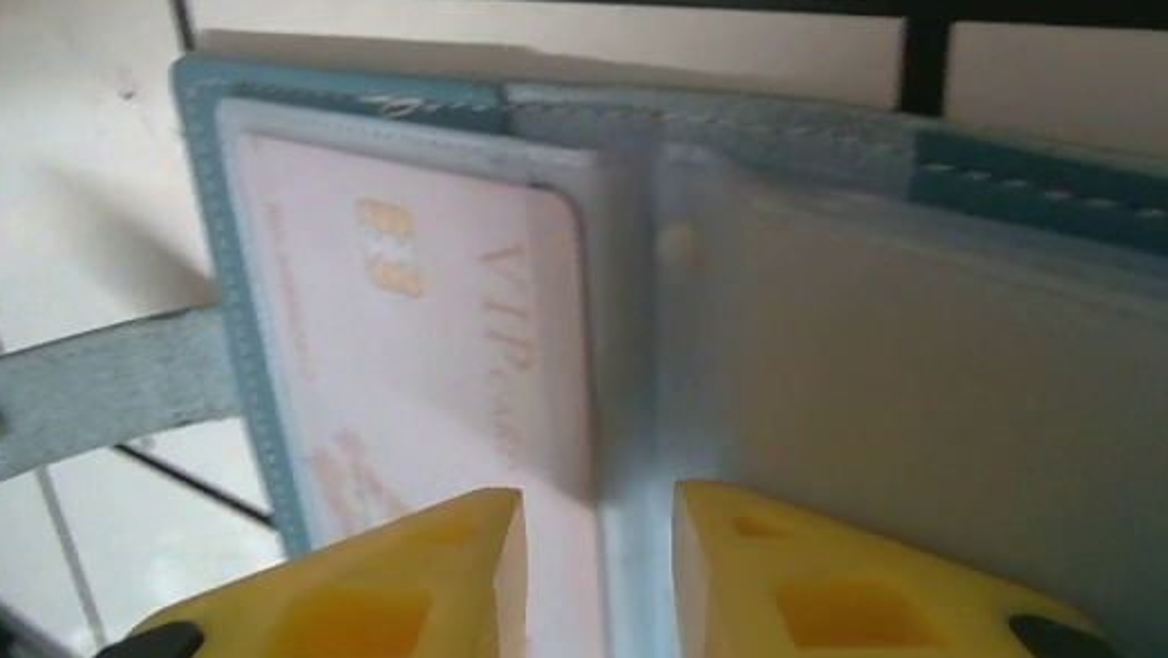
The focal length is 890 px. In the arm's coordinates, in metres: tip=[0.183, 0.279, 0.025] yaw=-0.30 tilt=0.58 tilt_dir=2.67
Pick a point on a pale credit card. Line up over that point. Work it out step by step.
Pale credit card: pixel (421, 307)
Spot straight below the gripper: (621, 504)
Error right in the picture ≈ -0.027 m
Error up in the picture ≈ 0.017 m
Picture right, in the arm's axes = (cos(yaw), sin(yaw)) = (cos(-0.30), sin(-0.30)) = (0.955, -0.296)
Picture up, in the arm's axes = (-sin(yaw), cos(yaw)) = (0.296, 0.955)
Move = error right * picture right + error up * picture up = -0.027 * (0.955, -0.296) + 0.017 * (0.296, 0.955) = (-0.021, 0.024) m
Goal = tip + move = (0.183, 0.279) + (-0.021, 0.024) = (0.162, 0.303) m
Length of the move = sqrt((-0.021)^2 + 0.024^2) = 0.032 m
Already lined up (within 0.02 m)? 0.032 >= 0.02, so no
